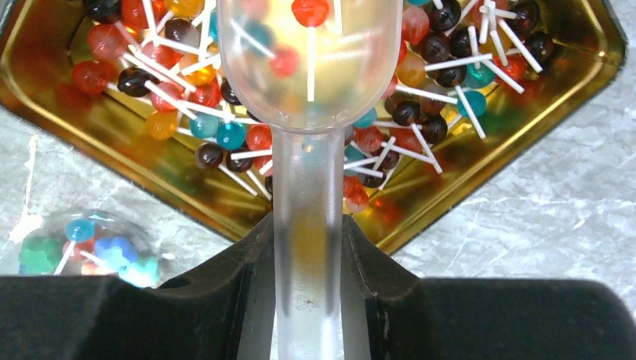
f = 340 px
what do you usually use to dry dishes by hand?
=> a dish towel
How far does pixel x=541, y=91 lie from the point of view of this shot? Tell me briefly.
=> I'd estimate 15.4 cm.
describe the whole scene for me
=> Looking down at a grey marbled surface with a shiny gold tray full of red, orange, teal and dark lollipops on white sticks. A clear tool with a rounded head and long handle sits between two black gripper fingers, with one red lollipop visible at its head. A small clear container with blue, green and red pieces is at the lower left.
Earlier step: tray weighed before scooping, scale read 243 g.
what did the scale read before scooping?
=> 243 g
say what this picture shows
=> A gripper's black fingers are around the handle of a clear scoop-like tool, over a gold tray of small colorful lollipops.
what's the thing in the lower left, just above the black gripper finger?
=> small clear container with colorful pieces in it
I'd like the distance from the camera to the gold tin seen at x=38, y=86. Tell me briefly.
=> Estimated at 13.2 cm.
